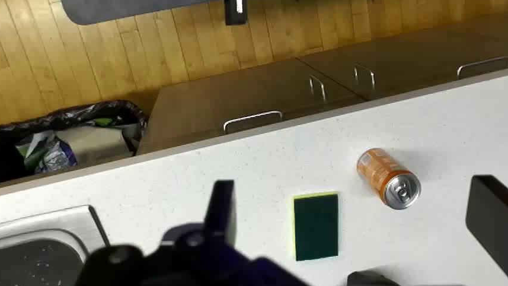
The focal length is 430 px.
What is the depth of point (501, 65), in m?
0.796
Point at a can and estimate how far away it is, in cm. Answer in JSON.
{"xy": [392, 180], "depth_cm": 59.3}
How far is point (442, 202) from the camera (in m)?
0.724
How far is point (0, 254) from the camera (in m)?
0.634
